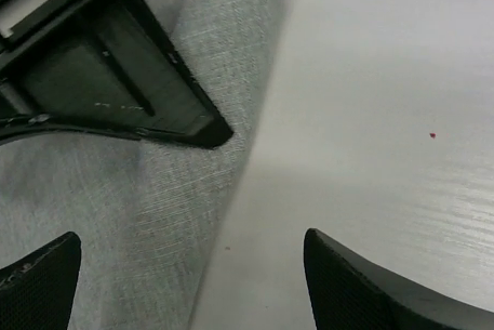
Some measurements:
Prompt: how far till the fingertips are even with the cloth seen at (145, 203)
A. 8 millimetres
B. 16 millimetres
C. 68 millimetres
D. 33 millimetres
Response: D

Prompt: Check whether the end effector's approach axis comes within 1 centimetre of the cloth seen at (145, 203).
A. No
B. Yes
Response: A

